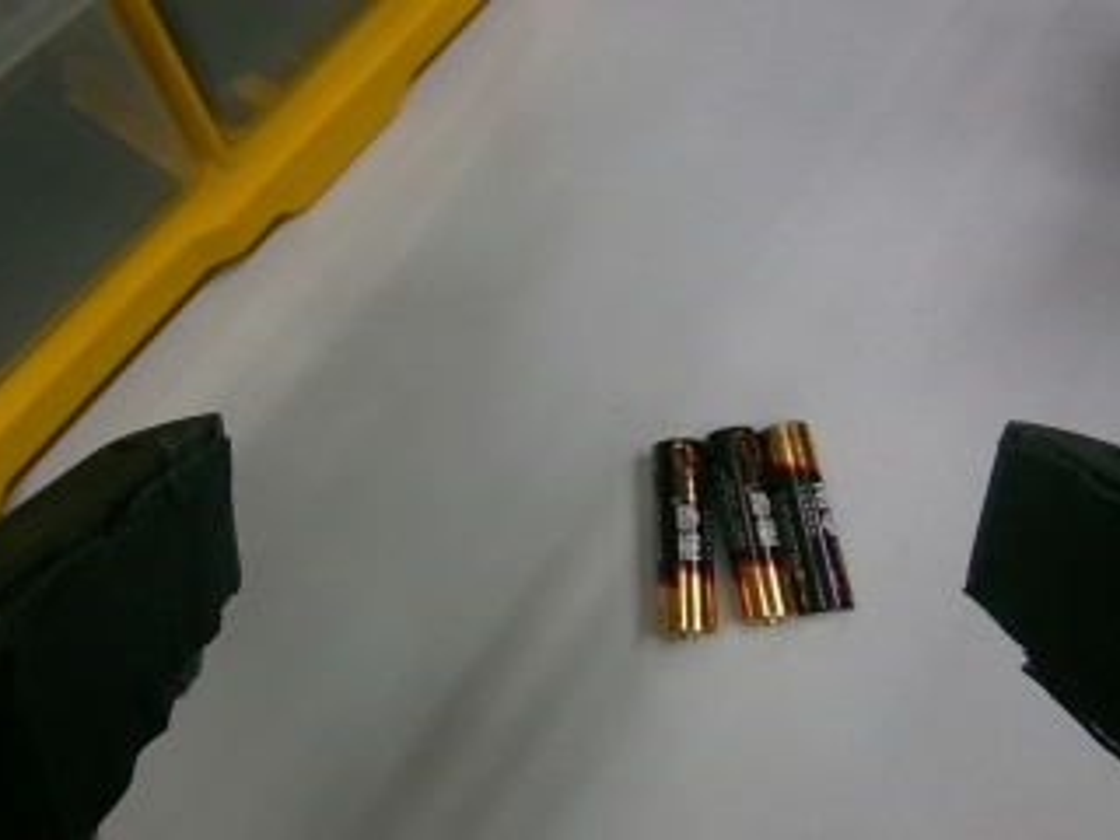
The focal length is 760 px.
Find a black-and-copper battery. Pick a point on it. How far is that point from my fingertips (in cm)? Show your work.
Where the fingertips would meet: pixel (601, 464), depth ≈ 11.2 cm
Black-and-copper battery: pixel (684, 463), depth ≈ 19.2 cm
Forward = object depth − fingertip depth = 19.2 − 11.2 = 8.0 cm
Right of the fingertips ≈ 2.9 cm
Down from the fingertips ≈ 0.5 cm
Total distance = √(forward² + right² + down²) = √(8.0² + 2.9² + 0.5²) = 8.5 cm
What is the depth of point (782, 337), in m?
0.220
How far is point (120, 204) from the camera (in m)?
0.186
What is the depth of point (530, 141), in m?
0.242
